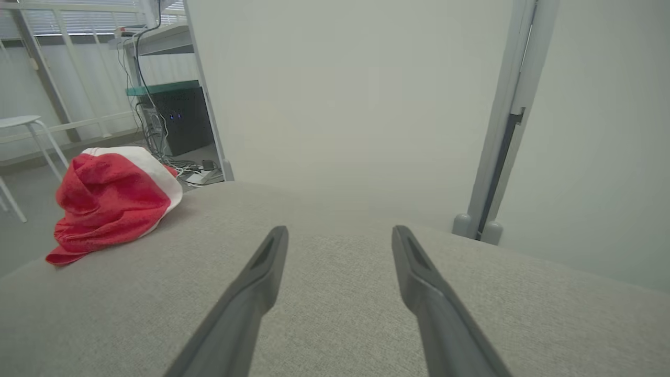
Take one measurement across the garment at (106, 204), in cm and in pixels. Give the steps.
Actual size ≈ 14.6 cm
Endpoints: (86, 149), (120, 242)
Size in pixels = √((120 − 86)² + (242 − 149)²) = 99 px
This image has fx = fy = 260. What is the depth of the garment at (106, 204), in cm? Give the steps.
Depth = focal length × actual size ÷ size in pixels = 260 × 14.6 ÷ 99 = 38.3 cm
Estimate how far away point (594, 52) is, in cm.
41.3
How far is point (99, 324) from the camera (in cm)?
25.9
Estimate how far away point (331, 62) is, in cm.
68.7
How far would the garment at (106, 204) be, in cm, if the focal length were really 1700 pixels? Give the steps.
Depth = focal length × actual size ÷ size in pixels = 1700 × 14.6 ÷ 99 = 250.7 cm
